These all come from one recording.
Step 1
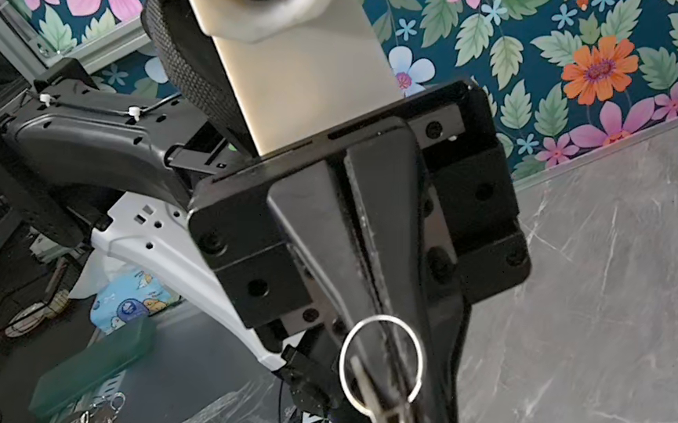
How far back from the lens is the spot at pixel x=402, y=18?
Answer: approx. 661 mm
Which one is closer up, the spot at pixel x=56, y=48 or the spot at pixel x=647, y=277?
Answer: the spot at pixel x=647, y=277
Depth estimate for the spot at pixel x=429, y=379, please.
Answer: approx. 108 mm
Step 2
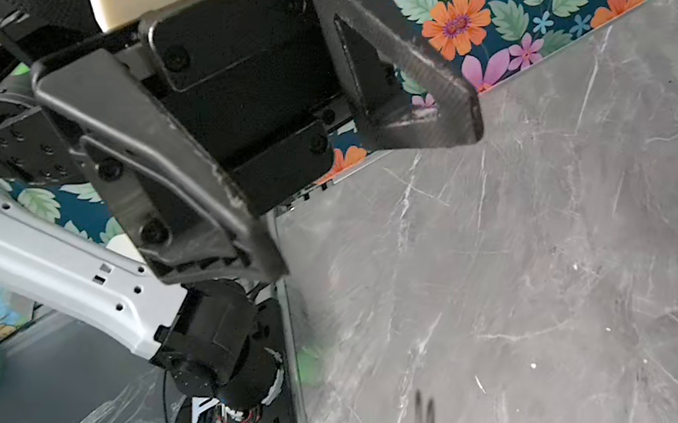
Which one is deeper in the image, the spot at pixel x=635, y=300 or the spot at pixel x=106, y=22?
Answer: the spot at pixel x=635, y=300
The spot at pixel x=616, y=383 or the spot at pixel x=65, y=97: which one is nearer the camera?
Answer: the spot at pixel x=65, y=97
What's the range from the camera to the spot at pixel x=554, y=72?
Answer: approx. 677 mm
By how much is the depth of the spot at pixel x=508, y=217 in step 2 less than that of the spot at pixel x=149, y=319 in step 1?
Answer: 360 mm
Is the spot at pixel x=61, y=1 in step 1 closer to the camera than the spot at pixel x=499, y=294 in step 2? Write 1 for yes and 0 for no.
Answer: 0
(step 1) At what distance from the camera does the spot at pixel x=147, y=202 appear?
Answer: approx. 485 mm
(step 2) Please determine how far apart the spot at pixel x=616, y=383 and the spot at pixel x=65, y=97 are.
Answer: approx. 436 mm
